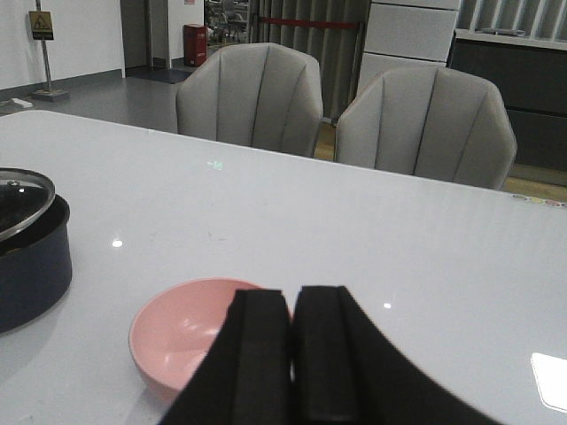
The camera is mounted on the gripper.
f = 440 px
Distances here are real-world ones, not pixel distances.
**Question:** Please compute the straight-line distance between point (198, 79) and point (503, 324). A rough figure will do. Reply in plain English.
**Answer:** Straight line: 114 cm.

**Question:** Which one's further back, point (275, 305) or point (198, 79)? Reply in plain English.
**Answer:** Point (198, 79) lies farther out.

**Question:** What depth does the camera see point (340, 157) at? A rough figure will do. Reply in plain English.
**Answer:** Maybe 124 cm.

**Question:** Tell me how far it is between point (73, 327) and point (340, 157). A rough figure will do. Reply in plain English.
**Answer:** Looks like 93 cm.

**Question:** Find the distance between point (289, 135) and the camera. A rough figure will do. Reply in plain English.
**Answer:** The depth is 135 cm.

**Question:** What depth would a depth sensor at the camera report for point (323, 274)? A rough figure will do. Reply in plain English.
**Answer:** The camera is 55 cm from point (323, 274).

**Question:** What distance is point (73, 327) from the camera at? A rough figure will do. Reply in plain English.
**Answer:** It's 43 cm away.

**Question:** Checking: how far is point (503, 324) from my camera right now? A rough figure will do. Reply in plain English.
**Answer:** 49 cm from the camera.

